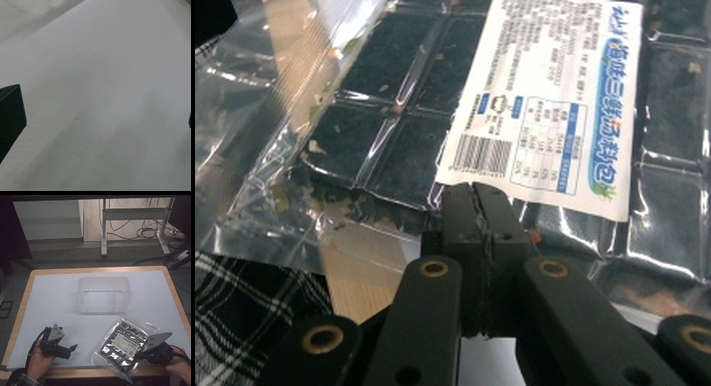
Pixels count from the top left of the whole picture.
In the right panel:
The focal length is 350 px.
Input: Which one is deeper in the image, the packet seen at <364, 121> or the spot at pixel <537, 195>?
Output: The packet seen at <364, 121>
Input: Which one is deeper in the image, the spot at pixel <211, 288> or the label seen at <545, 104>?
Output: The spot at pixel <211, 288>
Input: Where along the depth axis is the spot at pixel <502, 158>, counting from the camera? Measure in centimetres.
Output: 12.0 cm
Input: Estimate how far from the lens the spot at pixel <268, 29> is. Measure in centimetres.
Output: 18.2 cm
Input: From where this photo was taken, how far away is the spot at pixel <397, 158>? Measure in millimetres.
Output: 127 mm
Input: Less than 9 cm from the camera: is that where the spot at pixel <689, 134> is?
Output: No
